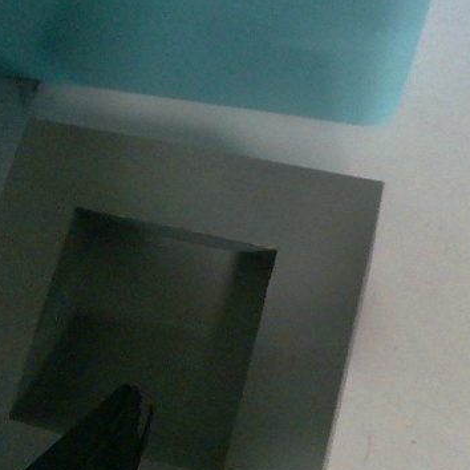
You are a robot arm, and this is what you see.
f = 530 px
Q: L/R offset to the turquoise plastic bin near column 157, row 25 from the tips? Round it.
A: left by 2 inches
Q: Based on the wrist camera image, which vertical direction must the end effector shift to point directly at the turquoise plastic bin near column 157, row 25?
A: up
Q: How far is the turquoise plastic bin near column 157, row 25 in front of your fingers, counting only the gripper's forward direction? Round it.
A: 4 inches
